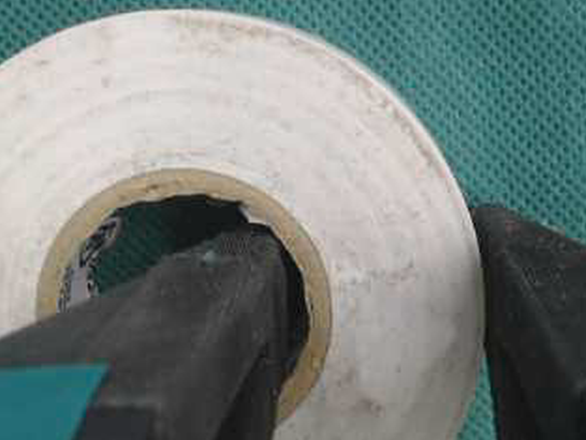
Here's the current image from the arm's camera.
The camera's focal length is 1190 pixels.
<question>How far is the point at <270, 210> from where the picture was taken? Answer in centimeters. Format: JSON</question>
<answer>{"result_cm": 13.5}</answer>
<question>How far is the white tape roll near <227, 98> from where the picture was taken? Answer in centimeters. Format: JSON</question>
<answer>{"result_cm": 13.1}</answer>
<question>How far is the point at <60, 289> from where the picture was taken? Answer in centimeters. Format: JSON</question>
<answer>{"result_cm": 13.7}</answer>
